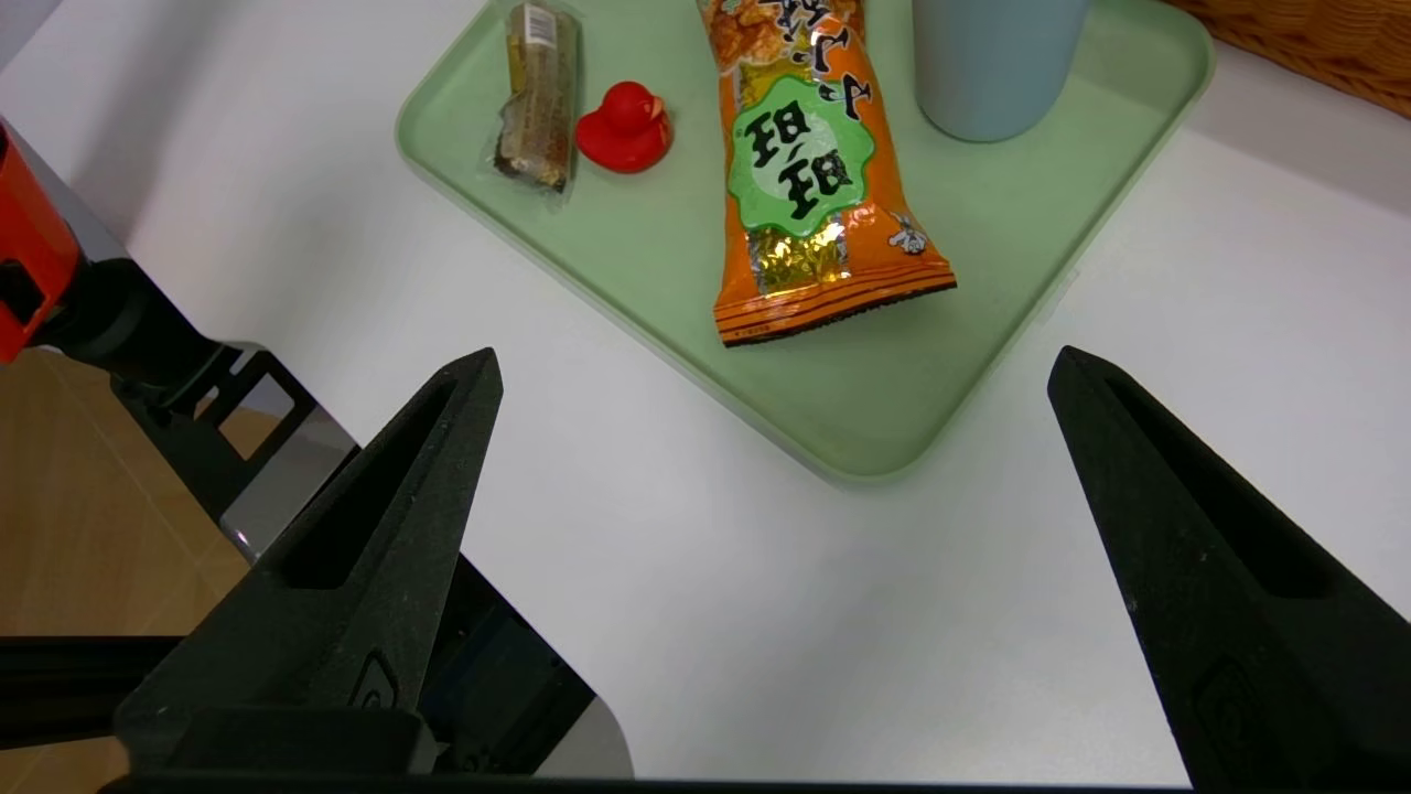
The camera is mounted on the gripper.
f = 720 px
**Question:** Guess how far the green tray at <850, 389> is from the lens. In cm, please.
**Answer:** 33.1 centimetres

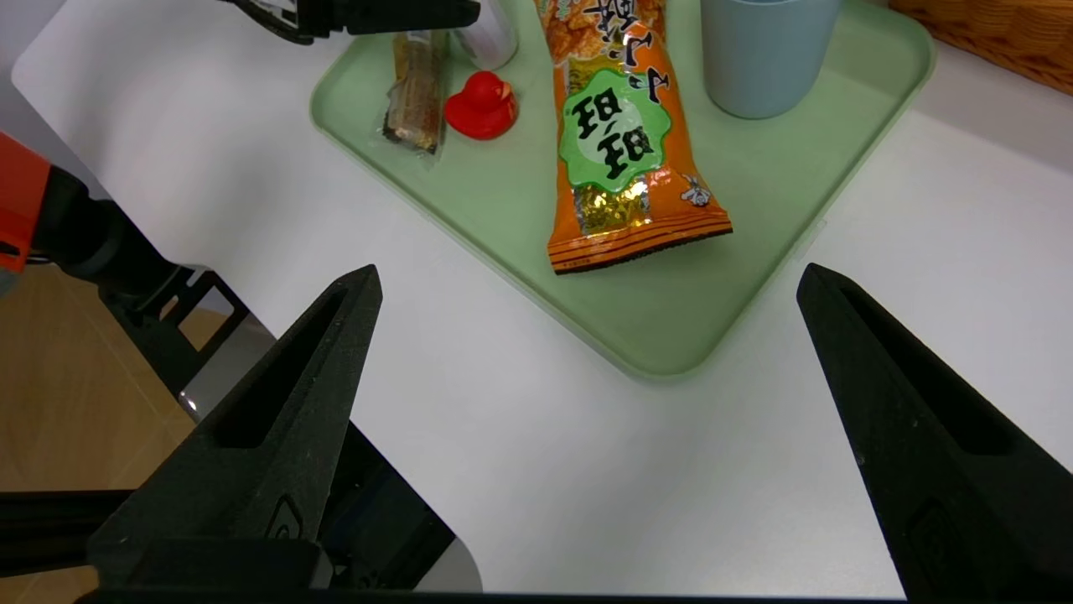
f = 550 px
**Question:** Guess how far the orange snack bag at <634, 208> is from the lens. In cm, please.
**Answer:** 31.8 centimetres

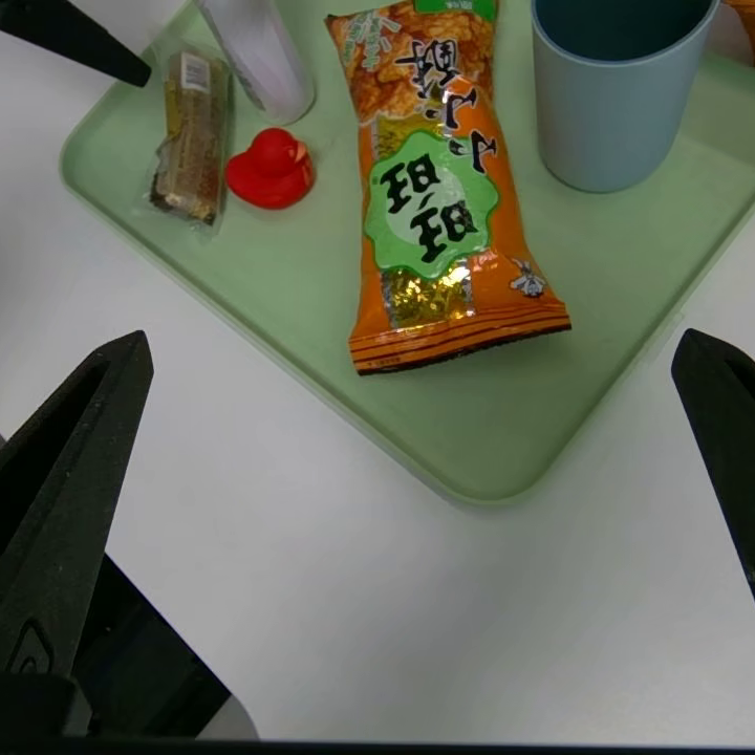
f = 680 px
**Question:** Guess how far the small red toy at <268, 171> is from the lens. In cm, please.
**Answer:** 38.4 centimetres

